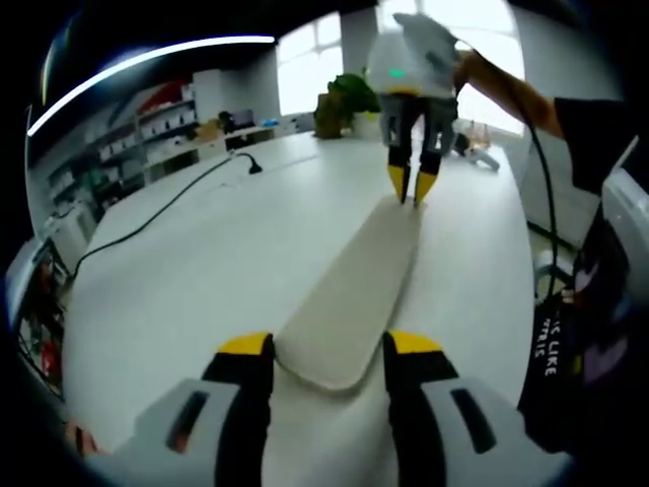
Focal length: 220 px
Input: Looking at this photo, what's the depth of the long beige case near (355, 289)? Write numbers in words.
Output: Fifteen centimetres
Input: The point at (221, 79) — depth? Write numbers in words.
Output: Three hundred twenty-five centimetres
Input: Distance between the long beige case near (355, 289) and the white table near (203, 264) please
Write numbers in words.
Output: Eighteen centimetres
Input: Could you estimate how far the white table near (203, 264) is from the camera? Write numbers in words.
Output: Twenty-two centimetres
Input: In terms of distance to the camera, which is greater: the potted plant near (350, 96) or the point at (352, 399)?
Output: The potted plant near (350, 96)
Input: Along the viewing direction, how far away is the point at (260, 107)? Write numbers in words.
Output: Three hundred eighty-two centimetres
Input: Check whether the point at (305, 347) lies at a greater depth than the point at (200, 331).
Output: No
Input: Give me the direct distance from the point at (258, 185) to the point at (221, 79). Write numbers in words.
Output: Five hundred four centimetres
